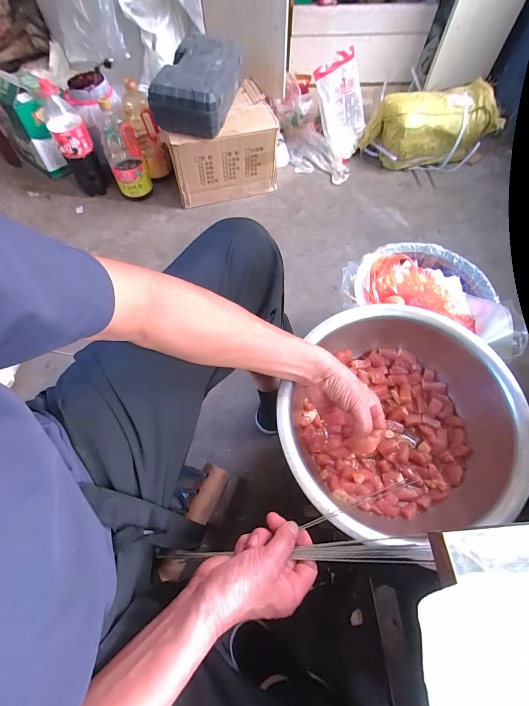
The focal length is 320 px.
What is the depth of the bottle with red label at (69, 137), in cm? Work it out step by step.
Edges: (40, 78), (102, 195)
Real size ≈ 41.9 cm
Size in pixels = √((102 − 40)² + (195 − 78)²) = 132 px
Depth = focal length × real size ÷ size in pixels = 320 × 41.9 ÷ 132 = 101.6 cm
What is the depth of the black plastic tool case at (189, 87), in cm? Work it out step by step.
Edges: (197, 34), (197, 138)
Real size ≈ 29.1 cm
Size in pixels = 138 − 34 = 104 px
Depth = focal length × real size ÷ size in pixels = 320 × 29.1 ÷ 104 = 89.5 cm
